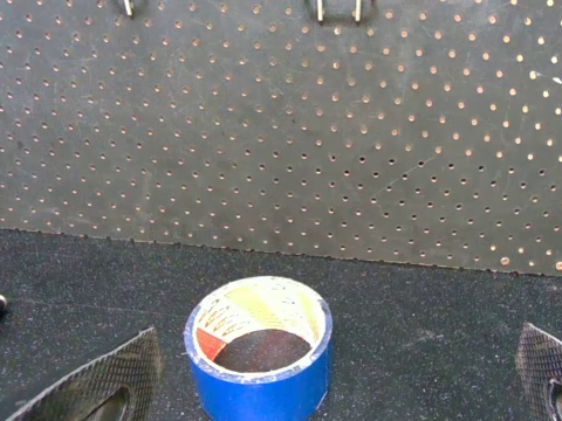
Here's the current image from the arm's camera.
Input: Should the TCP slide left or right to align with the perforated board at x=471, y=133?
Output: right
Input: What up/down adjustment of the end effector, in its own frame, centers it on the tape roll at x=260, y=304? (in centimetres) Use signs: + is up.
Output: -11.5
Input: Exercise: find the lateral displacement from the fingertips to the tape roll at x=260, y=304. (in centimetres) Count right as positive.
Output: -6.0
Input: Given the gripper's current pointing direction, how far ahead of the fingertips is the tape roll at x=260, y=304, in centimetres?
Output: 13.9
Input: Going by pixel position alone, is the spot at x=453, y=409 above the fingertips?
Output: no
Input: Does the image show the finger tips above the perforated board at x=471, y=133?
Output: no
